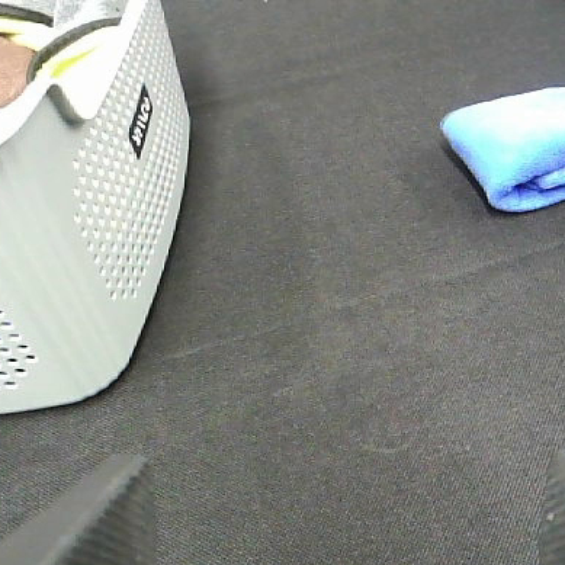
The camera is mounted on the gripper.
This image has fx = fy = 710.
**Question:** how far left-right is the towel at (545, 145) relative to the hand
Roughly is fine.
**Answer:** 0.14 metres right

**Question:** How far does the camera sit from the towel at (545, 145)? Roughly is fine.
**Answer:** 0.49 metres

